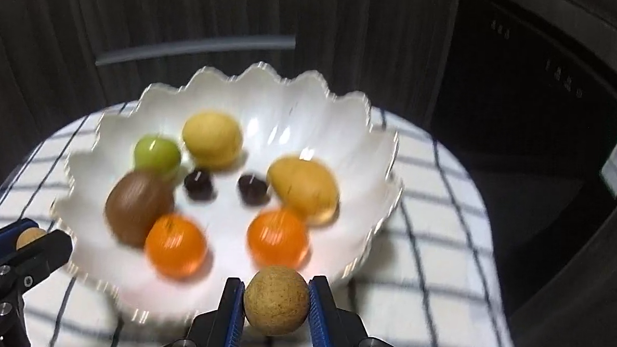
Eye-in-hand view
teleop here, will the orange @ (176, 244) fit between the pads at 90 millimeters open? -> yes
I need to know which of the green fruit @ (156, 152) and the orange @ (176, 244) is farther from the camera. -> the green fruit
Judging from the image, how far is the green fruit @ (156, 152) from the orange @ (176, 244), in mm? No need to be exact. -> 103 millimeters
